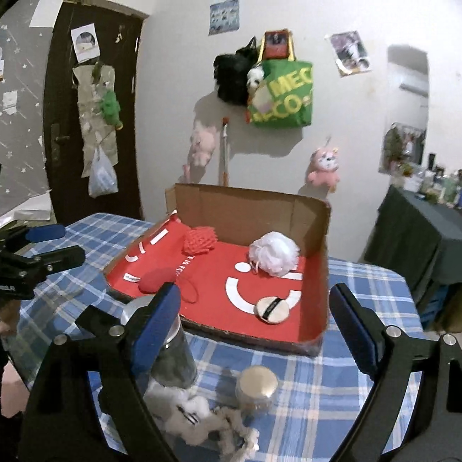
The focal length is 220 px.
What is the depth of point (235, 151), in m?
1.334
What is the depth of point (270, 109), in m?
0.997
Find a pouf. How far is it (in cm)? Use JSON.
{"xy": [273, 253], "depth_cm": 40.7}
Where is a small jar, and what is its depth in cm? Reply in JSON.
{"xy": [257, 389], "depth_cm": 15.9}
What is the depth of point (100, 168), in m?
1.090
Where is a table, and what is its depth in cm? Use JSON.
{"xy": [362, 284], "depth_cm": 40.0}
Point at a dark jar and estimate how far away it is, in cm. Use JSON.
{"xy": [175, 355], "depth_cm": 17.8}
